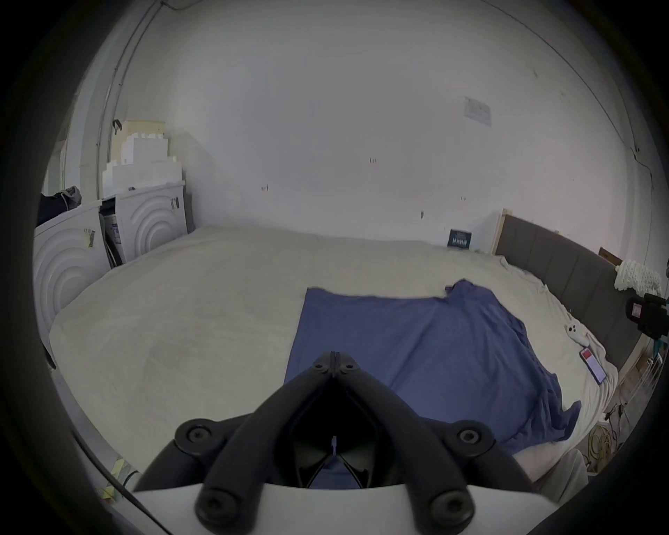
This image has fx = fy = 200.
From the viewpoint of this photo, the spot at [375, 322] is 18.1 inches away.
Between the spot at [411, 391] and the spot at [170, 282], the distance is 29.3 inches.
The depth at the spot at [402, 365] is 13.6 inches.
Straight-line distance, the spot at [375, 322] to the spot at [402, 365]: 5.3 inches.
